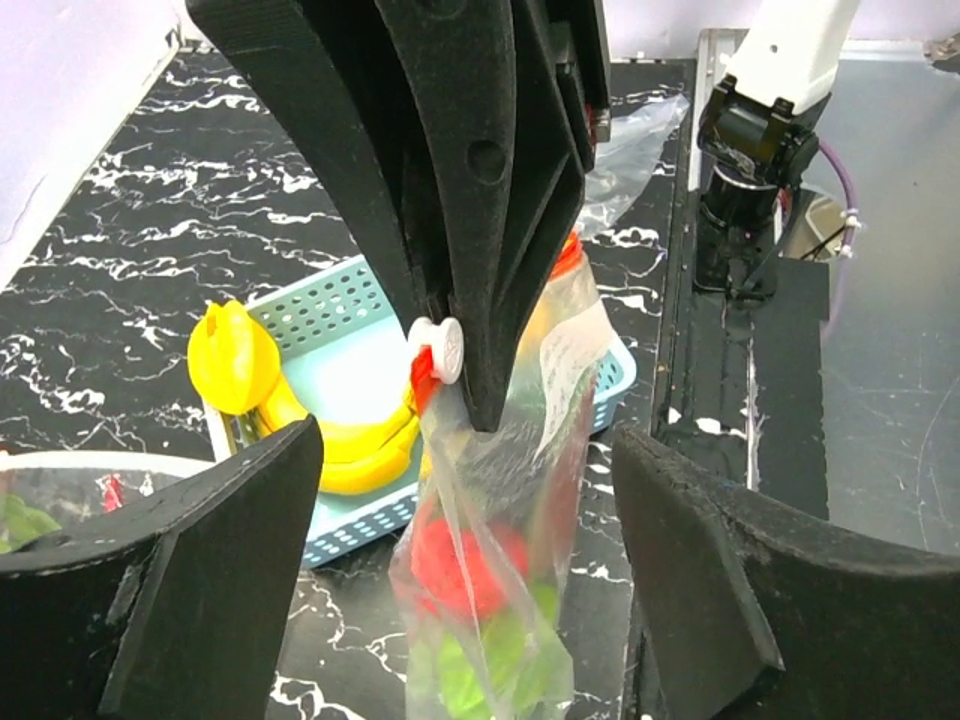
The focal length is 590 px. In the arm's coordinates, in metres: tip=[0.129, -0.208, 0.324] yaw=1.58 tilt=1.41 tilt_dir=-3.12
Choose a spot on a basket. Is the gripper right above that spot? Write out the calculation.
Basket: at (332, 321)
Going straight down, the gripper lands at: (469, 469)
Error right in the picture ~ -0.151 m
Error up in the picture ~ 0.244 m
Picture right, in the arm's axes = (cos(yaw), sin(yaw)) = (cos(1.58), sin(1.58)) = (-0.009, 1.000)
Picture up, in the arm's axes = (-sin(yaw), cos(yaw)) = (-1.000, -0.009)
Move = error right * picture right + error up * picture up = -0.151 * (-0.009, 1.000) + 0.244 * (-1.000, -0.009) = (-0.243, -0.153) m
Goal = tip + move = (0.129, -0.208) + (-0.243, -0.153) = (-0.114, -0.361) m
Distance to move = sqrt((-0.243)**2 + (-0.153)**2) = 0.287 m
Lined up (within 0.02 m)? 0.287 >= 0.02, so no
